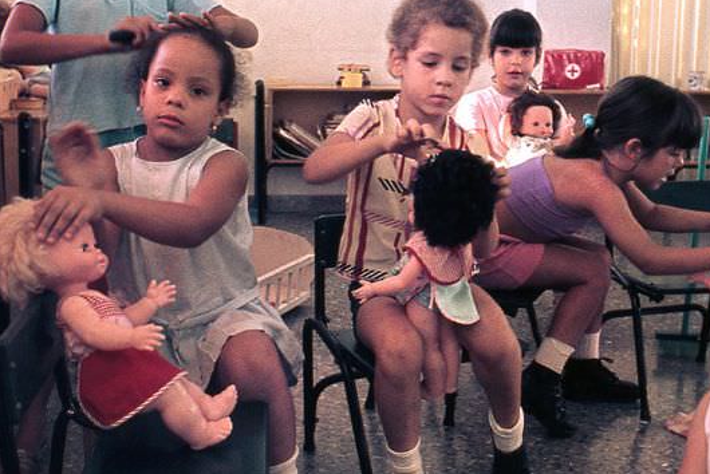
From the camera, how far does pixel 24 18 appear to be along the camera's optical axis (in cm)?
186

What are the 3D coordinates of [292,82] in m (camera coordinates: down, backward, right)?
(-0.97, -5.54, -0.39)

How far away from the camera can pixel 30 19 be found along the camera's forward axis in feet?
6.14

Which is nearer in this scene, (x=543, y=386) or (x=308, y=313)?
(x=543, y=386)

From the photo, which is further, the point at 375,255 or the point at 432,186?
the point at 375,255

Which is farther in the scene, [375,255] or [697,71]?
[697,71]

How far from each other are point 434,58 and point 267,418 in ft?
2.78

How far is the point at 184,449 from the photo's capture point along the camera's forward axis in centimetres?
141

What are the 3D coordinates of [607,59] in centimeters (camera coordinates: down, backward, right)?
(-117, -582, 166)

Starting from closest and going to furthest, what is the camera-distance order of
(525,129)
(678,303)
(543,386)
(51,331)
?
(51,331)
(543,386)
(525,129)
(678,303)

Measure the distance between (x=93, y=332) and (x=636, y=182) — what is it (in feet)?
5.00

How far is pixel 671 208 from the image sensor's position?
95.0 inches

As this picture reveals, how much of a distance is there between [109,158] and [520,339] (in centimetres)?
203

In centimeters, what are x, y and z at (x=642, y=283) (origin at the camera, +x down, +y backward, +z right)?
(14, -262, 85)

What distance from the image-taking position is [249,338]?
5.06 feet

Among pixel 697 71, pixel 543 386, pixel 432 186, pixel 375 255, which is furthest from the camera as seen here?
pixel 697 71

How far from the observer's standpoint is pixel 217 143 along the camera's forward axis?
165 cm

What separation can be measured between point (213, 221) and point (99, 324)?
29 centimetres

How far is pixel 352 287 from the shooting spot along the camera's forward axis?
205 centimetres

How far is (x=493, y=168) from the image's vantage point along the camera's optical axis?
67.0 inches

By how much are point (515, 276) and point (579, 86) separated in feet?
11.2

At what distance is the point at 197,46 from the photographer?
1.53m

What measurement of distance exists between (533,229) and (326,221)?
2.01 ft
